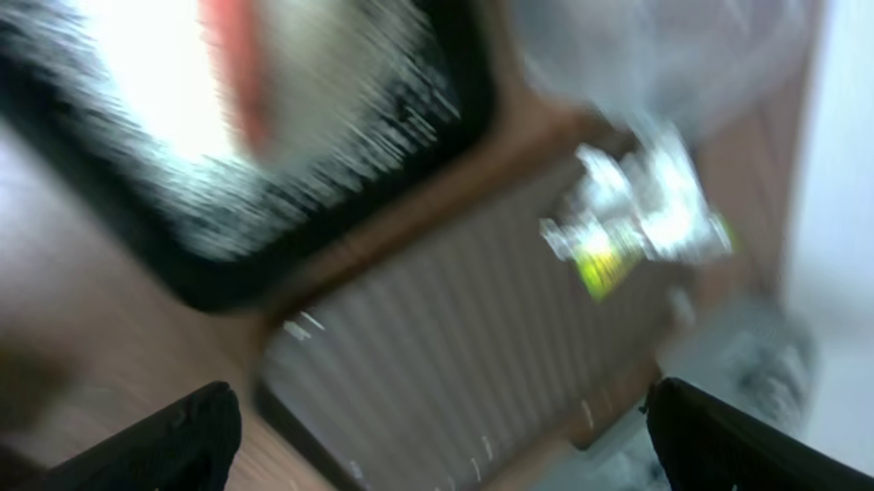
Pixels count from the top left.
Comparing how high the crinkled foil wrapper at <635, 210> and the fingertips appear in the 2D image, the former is higher.
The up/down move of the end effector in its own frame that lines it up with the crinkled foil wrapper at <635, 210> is 7.3 cm down.
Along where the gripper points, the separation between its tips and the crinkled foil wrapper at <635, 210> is 29.9 cm.
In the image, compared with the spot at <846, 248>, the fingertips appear lower.
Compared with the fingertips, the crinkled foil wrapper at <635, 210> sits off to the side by 17.5 cm right.
